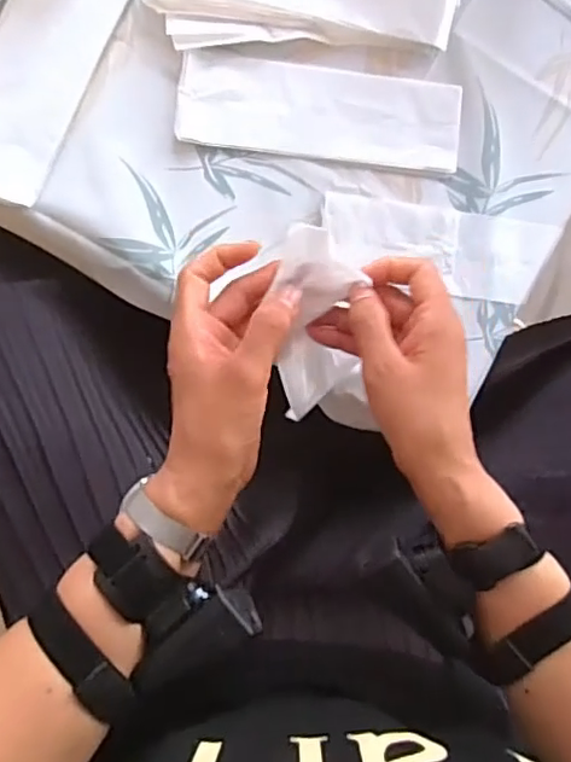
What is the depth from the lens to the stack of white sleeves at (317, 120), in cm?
62.3
